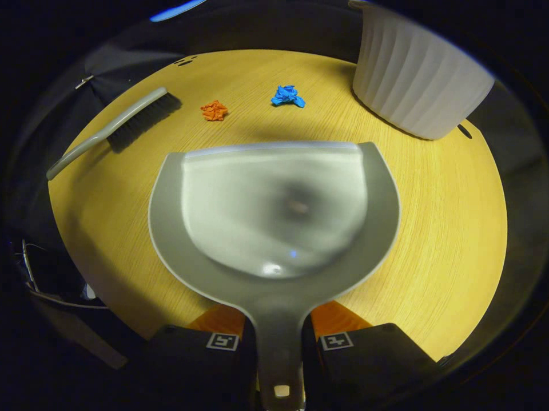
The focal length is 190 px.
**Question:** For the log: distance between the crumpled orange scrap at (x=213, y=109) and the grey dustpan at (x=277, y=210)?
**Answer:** 18.1 cm

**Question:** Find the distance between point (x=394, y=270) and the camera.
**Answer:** 13.7 cm

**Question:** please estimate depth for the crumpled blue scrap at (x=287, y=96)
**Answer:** 20.5 cm

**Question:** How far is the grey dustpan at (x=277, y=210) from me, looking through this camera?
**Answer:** 16.0 cm

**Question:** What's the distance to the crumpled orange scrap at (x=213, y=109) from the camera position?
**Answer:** 20.7 cm

